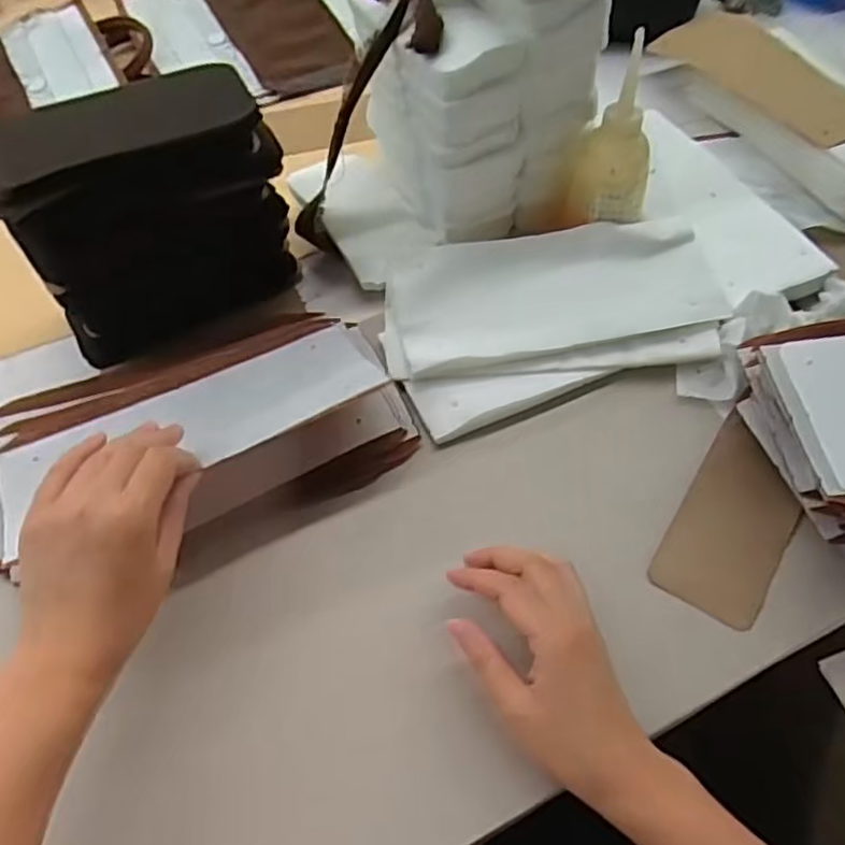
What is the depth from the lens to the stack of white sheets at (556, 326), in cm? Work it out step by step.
Edges: (381, 341), (726, 295)
True size across the view ≈ 27.1 cm
Apparent size = √((726 − 381)² + (341 − 295)²) = 348 px
Focal length ≈ 720 px
Depth = focal length × true size ÷ apparent size = 720 × 27.1 ÷ 348 = 56.1 cm
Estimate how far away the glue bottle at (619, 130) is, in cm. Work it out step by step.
Edges: (639, 27), (605, 222)
True size across the view ≈ 15.3 cm
Apparent size = √((639 − 605)² + (222 − 27)²) = 198 px
Depth = focal length × true size ÷ apparent size = 720 × 15.3 ÷ 198 = 55.6 cm
